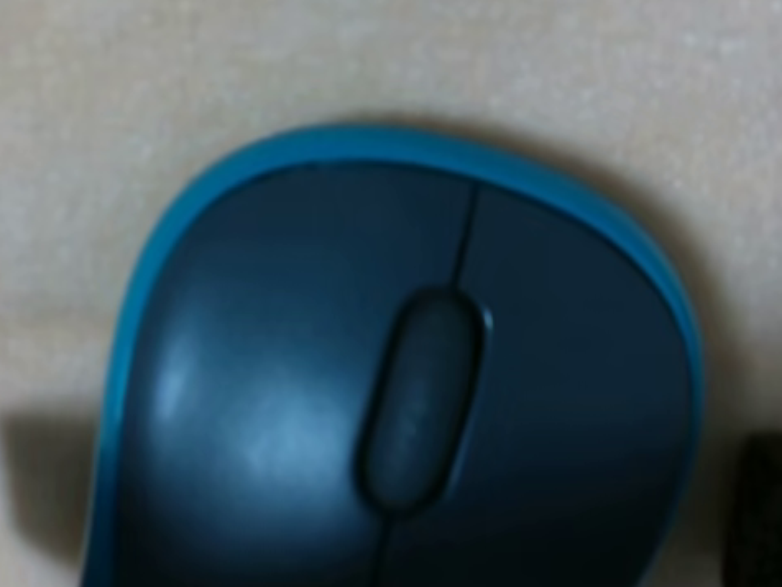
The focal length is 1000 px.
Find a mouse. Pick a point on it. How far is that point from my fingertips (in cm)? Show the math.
Where the fingertips would meet: at (334, 514), depth ≈ 12.0 cm
Mouse: at (400, 428), depth ≈ 9.5 cm
Forward = object depth - fingertip depth = 9.5 - 12.0 = -2.5 cm
Right of the fingertips ≈ 0.6 cm
Down from the fingertips ≈ -1.4 cm
Distance = sqrt(forward^2 + right^2 + down^2) = sqrt((-2.5)^2 + 0.6^2 + (-1.4)^2) = 2.9 cm
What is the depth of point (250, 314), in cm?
9.4
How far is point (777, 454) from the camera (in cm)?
11.2
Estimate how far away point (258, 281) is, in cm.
9.4
